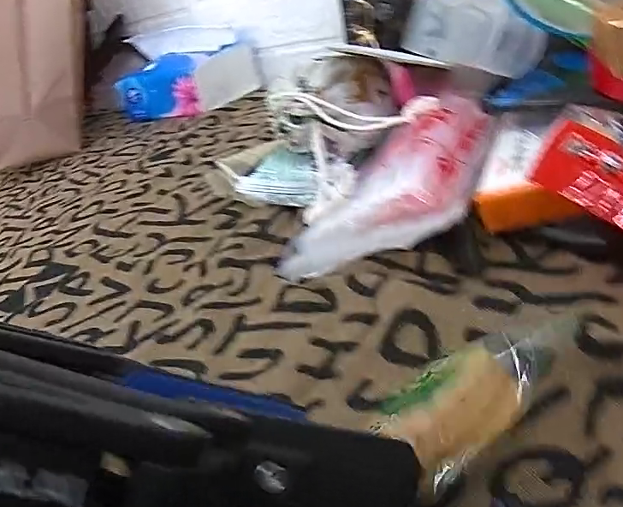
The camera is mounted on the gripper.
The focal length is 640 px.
range to the spot at 307,153: 38.0 cm
range to the spot at 129,210: 48.3 cm
range to the spot at 59,306: 38.2 cm
range to the spot at 591,472: 16.5 cm
range to the spot at 519,83: 31.1 cm
range to the spot at 452,9: 36.6 cm
